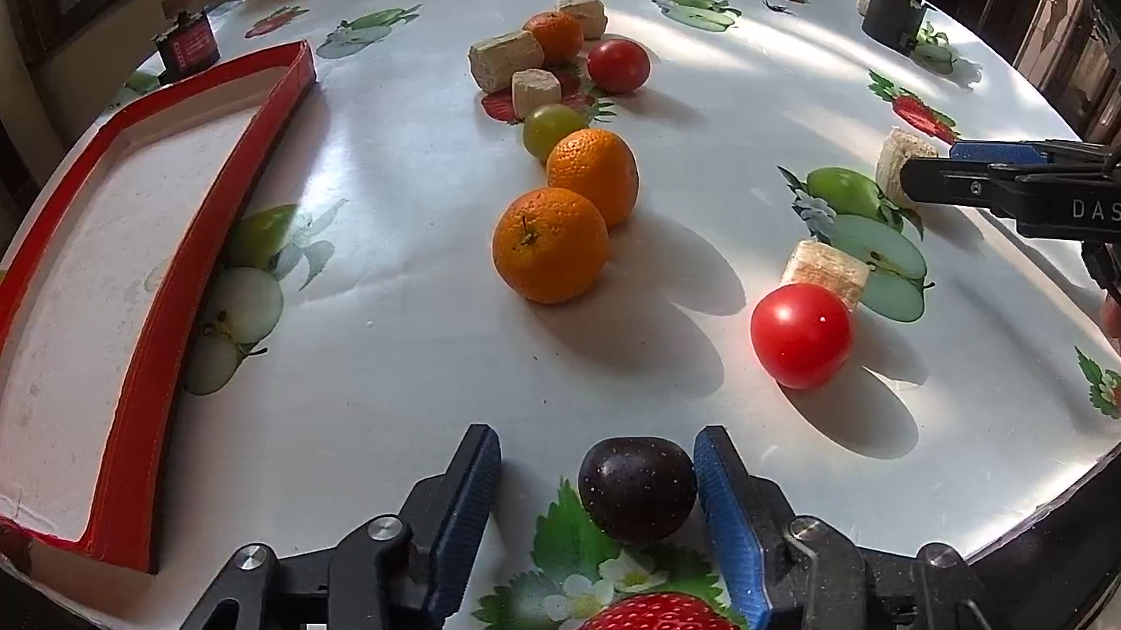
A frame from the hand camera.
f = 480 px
Suppose the dark plum got nudged directly toward the black cup. Would it move to the left or right in the image?
right
Moving straight from the camera at a steady speed, which of the black cup or the dark plum would be reached sooner?
the dark plum
If a divider were set up midway between the black cup and the dark plum, which compartment would the dark plum end up in, from the camera's view: left or right?
left
If both were identical tools, which would look smaller to this wrist camera, the black cup or the red tomato near (x=802, y=335)?
the black cup
Because of the red tomato near (x=802, y=335), which side of the frame is the risky lane, right or left?
right
If someone blew on the red tomato near (x=802, y=335) from the side facing away from the middle of the photo, which way would it drift in the image, right or left?
left
